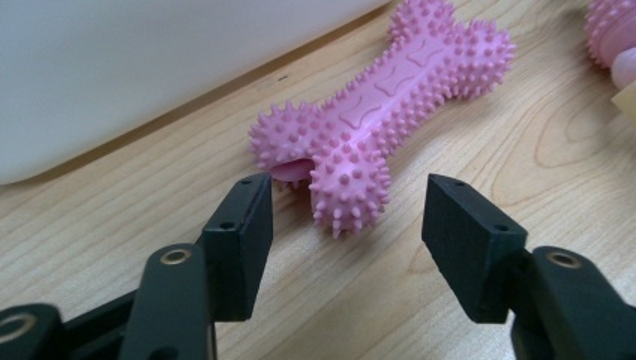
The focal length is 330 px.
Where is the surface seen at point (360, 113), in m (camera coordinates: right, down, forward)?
(0.015, -0.024, 0.118)

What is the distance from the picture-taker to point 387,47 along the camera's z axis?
0.17 metres

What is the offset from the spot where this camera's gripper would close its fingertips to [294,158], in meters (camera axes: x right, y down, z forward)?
(-0.018, -0.015, 0.001)

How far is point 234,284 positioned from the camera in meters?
0.07

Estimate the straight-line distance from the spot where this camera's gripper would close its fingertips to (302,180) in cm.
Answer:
2.9

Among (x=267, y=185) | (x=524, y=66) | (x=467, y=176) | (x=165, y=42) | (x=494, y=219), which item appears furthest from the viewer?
(x=524, y=66)

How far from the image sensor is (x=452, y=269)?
3.29 inches

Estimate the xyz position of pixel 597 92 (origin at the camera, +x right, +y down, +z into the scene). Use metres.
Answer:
(0.136, -0.043, 0.157)

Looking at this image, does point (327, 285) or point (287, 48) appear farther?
point (287, 48)

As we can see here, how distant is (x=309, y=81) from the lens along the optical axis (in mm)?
162

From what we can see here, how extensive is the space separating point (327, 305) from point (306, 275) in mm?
13

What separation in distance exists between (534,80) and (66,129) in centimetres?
20.9

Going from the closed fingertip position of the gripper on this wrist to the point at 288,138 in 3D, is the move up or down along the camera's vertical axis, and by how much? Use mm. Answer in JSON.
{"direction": "up", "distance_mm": 22}

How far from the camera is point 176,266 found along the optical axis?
0.06 metres

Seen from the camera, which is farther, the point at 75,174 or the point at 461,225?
the point at 75,174

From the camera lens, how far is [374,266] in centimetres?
12.2

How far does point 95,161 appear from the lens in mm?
143

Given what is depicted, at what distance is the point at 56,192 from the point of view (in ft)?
0.45

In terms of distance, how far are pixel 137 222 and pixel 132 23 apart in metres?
0.07

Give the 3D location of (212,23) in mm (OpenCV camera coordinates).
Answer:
(-40, -59, 122)

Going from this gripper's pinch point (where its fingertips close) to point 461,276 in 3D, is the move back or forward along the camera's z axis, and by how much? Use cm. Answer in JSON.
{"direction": "back", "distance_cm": 3.4}

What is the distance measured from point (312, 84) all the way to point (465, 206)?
106 mm

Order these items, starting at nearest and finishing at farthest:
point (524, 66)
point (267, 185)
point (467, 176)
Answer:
point (267, 185) → point (467, 176) → point (524, 66)

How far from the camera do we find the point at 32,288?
12.0 centimetres

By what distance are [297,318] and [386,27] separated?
154 mm

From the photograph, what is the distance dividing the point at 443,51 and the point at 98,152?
0.16 metres

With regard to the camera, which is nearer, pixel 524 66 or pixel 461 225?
pixel 461 225
